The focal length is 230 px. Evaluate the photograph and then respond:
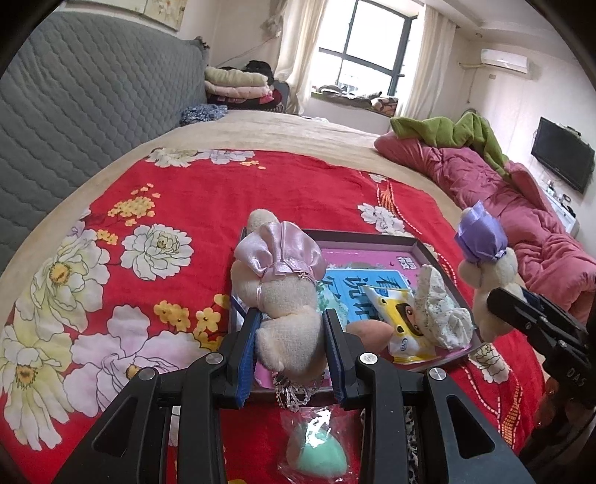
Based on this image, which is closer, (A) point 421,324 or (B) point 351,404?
(B) point 351,404

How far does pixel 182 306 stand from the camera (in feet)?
0.739

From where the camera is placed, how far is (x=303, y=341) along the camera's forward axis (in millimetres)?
100

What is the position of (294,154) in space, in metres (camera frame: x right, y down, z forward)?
(0.002, -0.279, 0.593)

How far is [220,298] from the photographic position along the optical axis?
0.808 ft

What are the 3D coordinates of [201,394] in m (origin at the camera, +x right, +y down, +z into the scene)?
(-0.029, 0.043, 0.058)

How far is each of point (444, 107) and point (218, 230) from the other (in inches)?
139.85

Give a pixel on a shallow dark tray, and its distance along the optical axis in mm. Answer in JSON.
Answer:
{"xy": [417, 244], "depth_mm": 375}

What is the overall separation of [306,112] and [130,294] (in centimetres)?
281.5

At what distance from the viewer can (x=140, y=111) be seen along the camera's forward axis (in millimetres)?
594

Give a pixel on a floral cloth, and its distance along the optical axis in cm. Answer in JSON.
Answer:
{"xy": [438, 309], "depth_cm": 20.5}

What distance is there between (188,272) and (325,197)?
1.057 ft

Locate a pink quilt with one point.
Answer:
(503,201)

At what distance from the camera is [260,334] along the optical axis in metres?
0.100

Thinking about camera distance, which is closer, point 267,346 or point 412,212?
point 267,346

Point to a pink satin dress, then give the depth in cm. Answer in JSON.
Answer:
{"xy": [281, 249], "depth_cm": 12.9}

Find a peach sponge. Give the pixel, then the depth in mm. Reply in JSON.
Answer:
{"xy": [371, 331], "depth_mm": 202}

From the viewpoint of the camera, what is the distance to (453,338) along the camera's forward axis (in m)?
0.192

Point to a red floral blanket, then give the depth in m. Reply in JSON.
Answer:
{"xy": [149, 223], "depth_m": 0.306}

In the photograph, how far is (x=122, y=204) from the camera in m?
0.327

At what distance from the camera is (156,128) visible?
73.9cm

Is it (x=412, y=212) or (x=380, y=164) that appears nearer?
(x=412, y=212)

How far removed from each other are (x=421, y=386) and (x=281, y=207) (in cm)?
38.8
